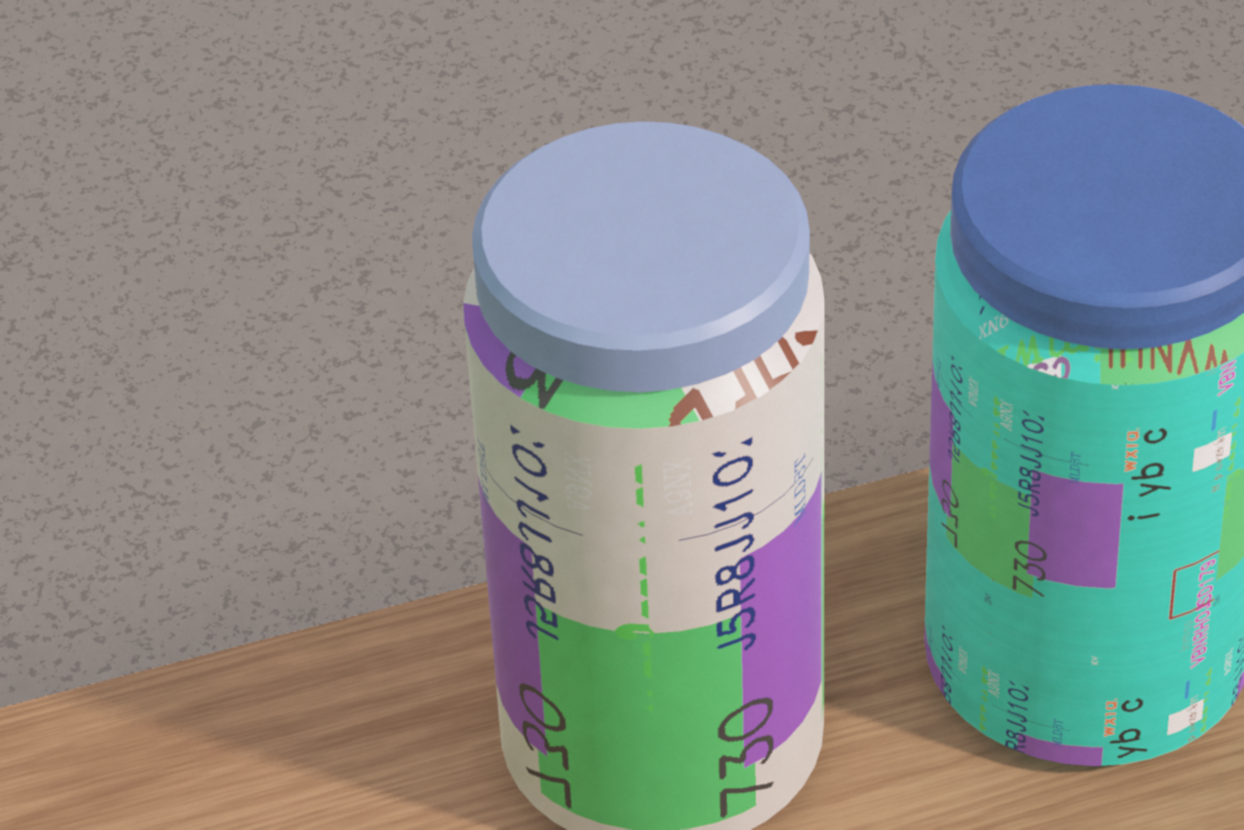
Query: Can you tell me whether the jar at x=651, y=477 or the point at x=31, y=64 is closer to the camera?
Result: The jar at x=651, y=477.
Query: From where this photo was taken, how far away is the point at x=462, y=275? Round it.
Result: 8 feet.
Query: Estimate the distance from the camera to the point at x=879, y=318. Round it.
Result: 7 feet.
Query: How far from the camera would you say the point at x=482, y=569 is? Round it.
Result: 7 feet.
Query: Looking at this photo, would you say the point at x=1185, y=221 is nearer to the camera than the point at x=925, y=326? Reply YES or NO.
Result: YES.
